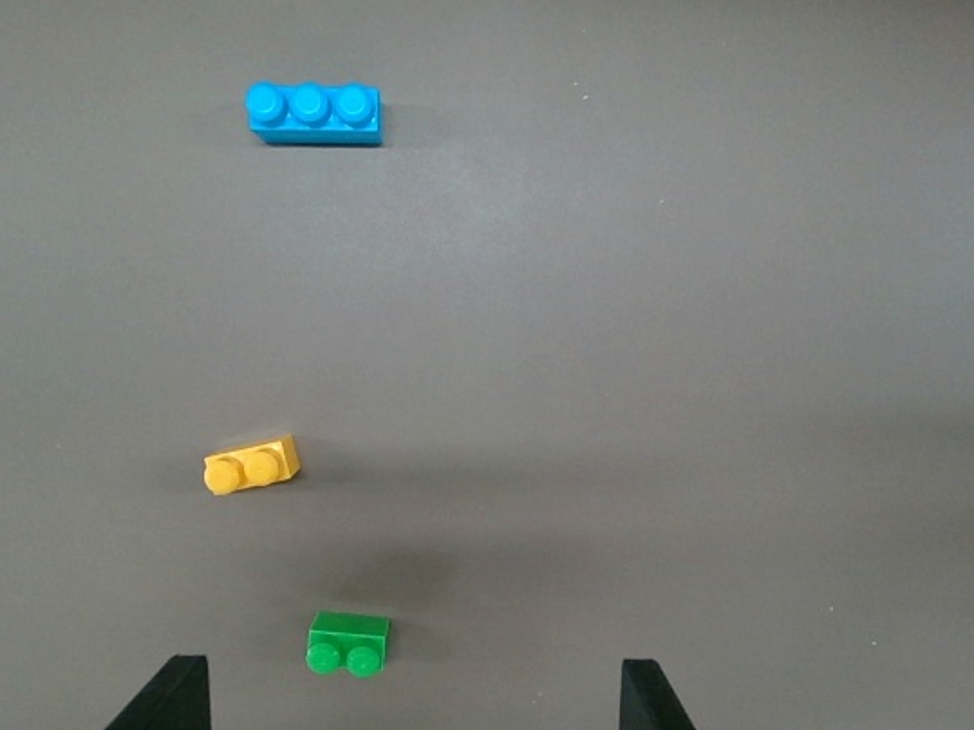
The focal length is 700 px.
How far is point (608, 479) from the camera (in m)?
0.593
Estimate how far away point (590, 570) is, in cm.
60.4
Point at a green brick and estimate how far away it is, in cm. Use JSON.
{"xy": [351, 642], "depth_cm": 56.4}
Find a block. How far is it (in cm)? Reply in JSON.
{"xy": [306, 112], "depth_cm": 50.1}
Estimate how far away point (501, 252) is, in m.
0.563
